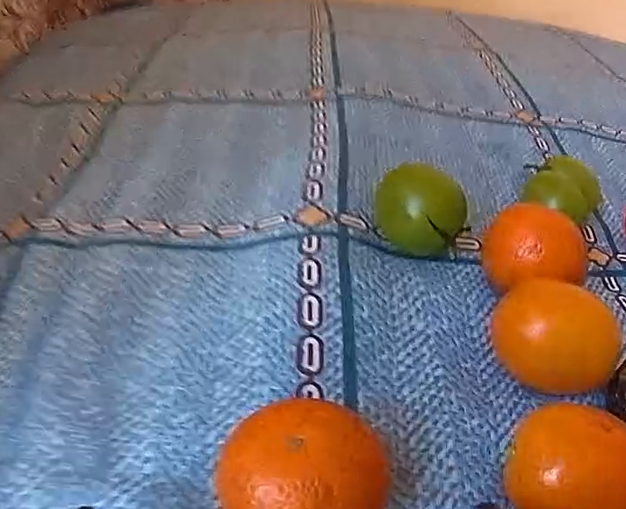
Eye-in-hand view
Q1. is the surface at (x=118, y=453) nearer to camera compared to the surface at (x=373, y=26)
Answer in JSON.
A1. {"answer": true}

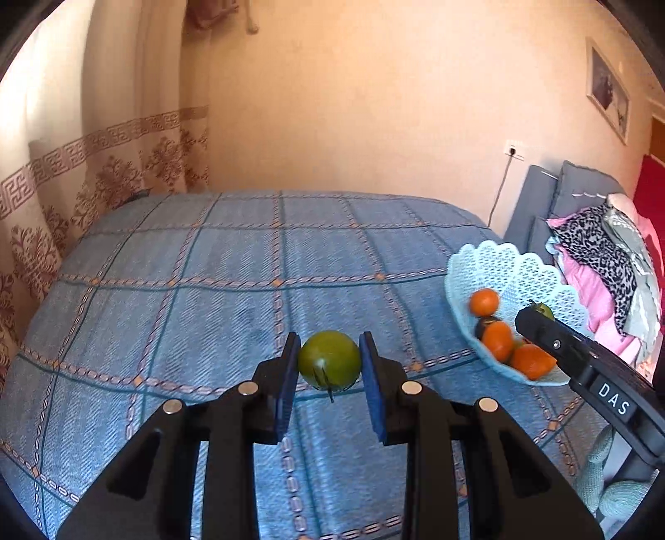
Q2. is the surface at (x=452, y=349) nearer to camera compared to the surface at (x=355, y=212)
Answer in JSON.
A2. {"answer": true}

